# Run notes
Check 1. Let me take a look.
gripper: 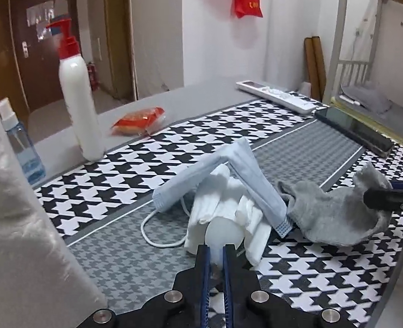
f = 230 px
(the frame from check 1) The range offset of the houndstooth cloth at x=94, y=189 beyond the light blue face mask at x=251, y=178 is 73 mm.
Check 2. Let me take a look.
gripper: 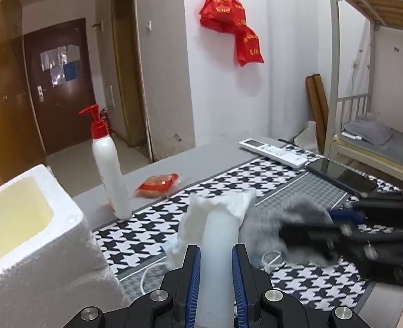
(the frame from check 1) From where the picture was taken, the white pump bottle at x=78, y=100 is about 249 mm away.
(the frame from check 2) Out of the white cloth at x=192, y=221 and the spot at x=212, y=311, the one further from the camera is the white cloth at x=192, y=221.
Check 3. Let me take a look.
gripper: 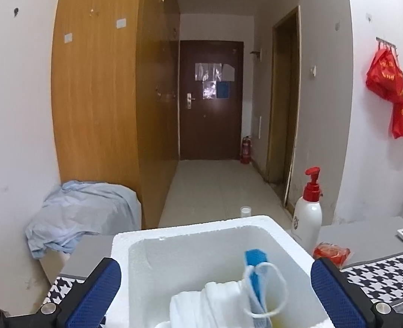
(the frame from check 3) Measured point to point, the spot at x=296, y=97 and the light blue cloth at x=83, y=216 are 1979 mm apart.
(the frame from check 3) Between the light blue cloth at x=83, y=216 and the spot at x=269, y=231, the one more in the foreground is the spot at x=269, y=231.
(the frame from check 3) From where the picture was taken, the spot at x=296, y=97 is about 1989 mm away.
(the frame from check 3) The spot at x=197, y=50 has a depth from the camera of 3477 mm.
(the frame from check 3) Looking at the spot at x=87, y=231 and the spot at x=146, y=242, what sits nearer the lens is the spot at x=146, y=242.
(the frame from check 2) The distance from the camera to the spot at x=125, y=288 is 252 mm.
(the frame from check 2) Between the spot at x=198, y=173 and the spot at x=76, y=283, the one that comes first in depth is the spot at x=76, y=283.
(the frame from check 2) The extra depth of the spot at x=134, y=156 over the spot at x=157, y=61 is 983 mm.
